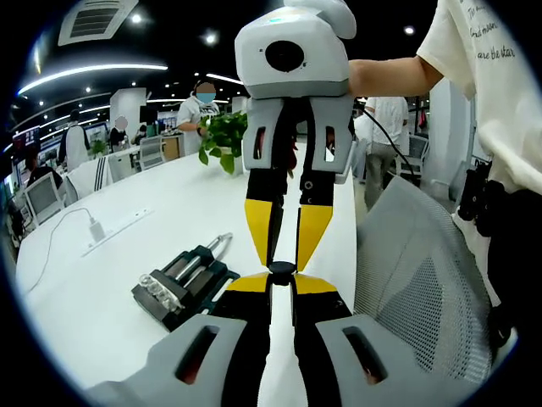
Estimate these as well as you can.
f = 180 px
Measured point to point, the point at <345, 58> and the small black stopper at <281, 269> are 143 millimeters apart.
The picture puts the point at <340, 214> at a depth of 469 millimeters.
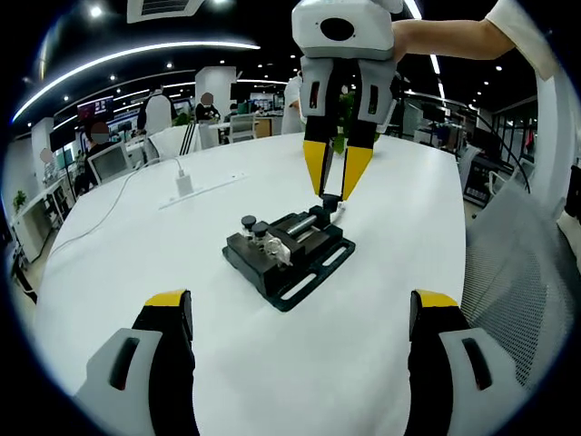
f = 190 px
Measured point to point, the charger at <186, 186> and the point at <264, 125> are 4326 millimeters apart.
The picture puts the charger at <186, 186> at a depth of 424 millimeters.
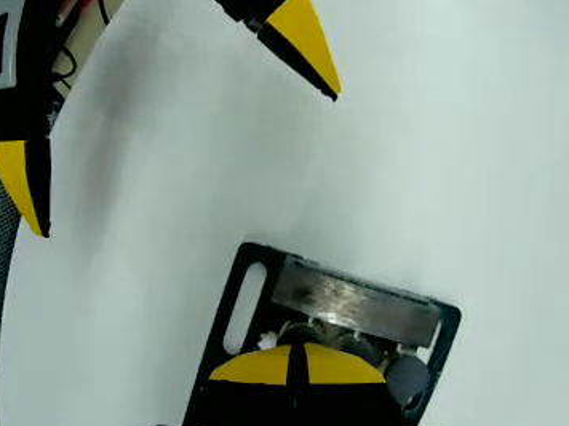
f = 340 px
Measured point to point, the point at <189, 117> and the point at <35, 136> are 107 millimeters apart.
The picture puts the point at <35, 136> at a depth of 114 millimeters.
